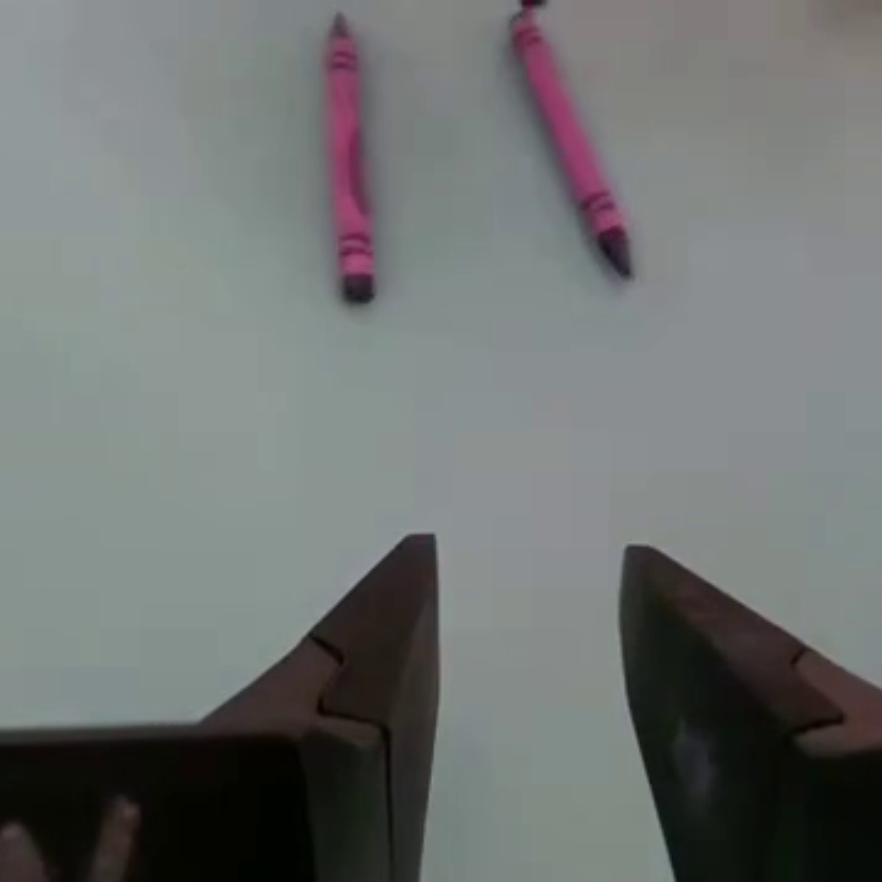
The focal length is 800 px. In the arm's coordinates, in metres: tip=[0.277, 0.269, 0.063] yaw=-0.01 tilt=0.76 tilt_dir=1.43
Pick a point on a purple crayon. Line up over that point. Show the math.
Purple crayon: at (586, 182)
Going straight down, the gripper lands at: (477, 647)
Error right in the picture ≈ 0.031 m
Error up in the picture ≈ 0.125 m
Picture right, in the arm's axes = (cos(yaw), sin(yaw)) = (cos(-0.01), sin(-0.01)) = (1.000, -0.010)
Picture up, in the arm's axes = (-sin(yaw), cos(yaw)) = (0.010, 1.000)
Move = error right × picture right + error up × picture up = 0.031 × (1.000, -0.010) + 0.125 × (0.010, 1.000) = (0.032, 0.125) m
Target = tip + move = (0.277, 0.269) + (0.032, 0.125) = (0.309, 0.394) m
Distance to move = √(0.032² + 0.125²) = 0.129 m
Lined up to begin with (within 0.02 m)? 0.129 ≥ 0.02, so no
